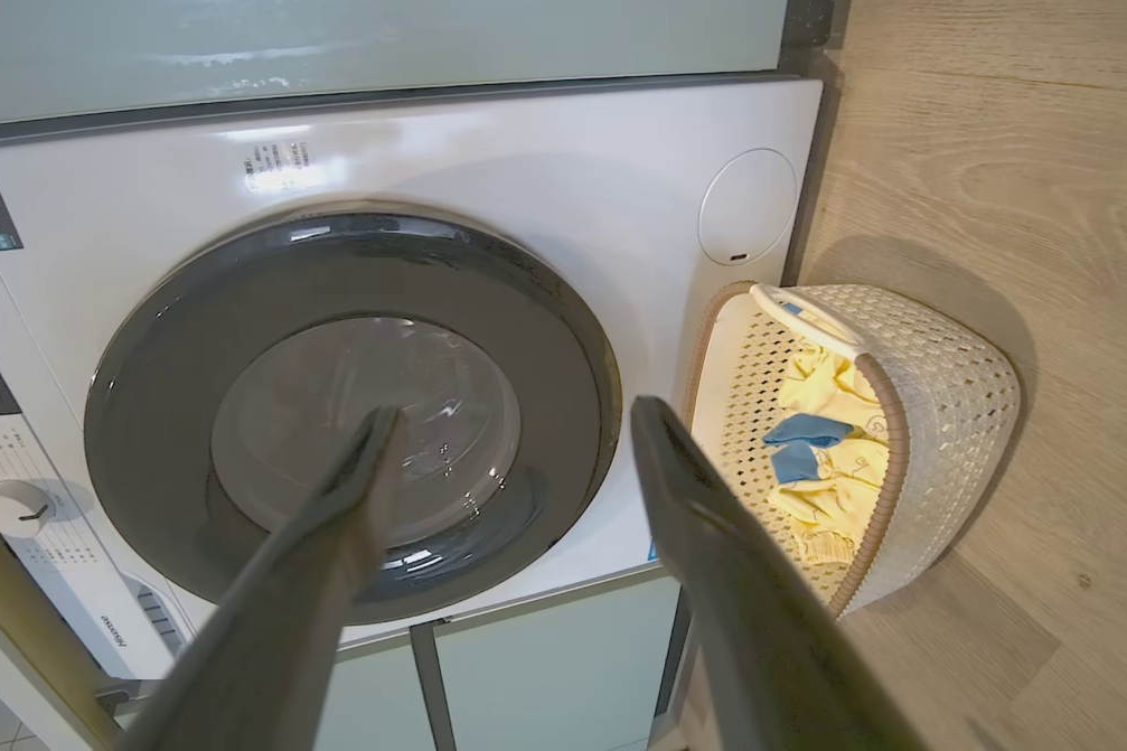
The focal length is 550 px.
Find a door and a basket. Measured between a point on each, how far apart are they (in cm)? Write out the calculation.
Door: at (344, 404), depth: about 53.1 cm
Basket: at (936, 414), depth: about 36.0 cm
Gap in the image plane: about 44.7 cm
Depth gap = 53.1 - 36.0 = 17.1 cm
Total distance = sqrt(gap in the image plane^2 + depth gap^2) = sqrt(44.7^2 + 17.1^2) = 47.9 cm
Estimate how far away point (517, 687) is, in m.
0.824
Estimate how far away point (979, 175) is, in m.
0.400
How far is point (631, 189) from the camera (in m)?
0.490
